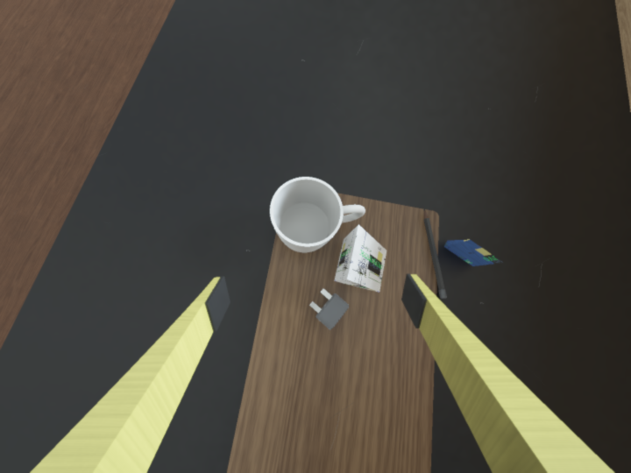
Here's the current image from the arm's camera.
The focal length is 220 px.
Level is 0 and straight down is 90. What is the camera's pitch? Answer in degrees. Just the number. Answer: 76
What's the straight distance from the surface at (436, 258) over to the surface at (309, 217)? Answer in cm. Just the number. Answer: 19.2
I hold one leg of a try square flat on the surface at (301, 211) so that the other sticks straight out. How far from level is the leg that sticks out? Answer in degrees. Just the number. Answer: 90
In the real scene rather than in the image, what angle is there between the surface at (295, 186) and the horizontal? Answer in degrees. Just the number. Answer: 88
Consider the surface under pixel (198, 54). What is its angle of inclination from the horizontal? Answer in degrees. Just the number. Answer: 0
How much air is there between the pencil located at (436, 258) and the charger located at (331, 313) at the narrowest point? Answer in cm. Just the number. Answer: 13.3
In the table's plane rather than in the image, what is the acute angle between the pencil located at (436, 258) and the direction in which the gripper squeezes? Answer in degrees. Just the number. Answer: 85
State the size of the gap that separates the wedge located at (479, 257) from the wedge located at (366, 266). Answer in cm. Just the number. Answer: 9.1
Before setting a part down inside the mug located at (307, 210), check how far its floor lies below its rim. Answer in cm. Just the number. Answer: 6.7
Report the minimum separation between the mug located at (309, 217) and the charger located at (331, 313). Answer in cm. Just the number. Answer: 5.2
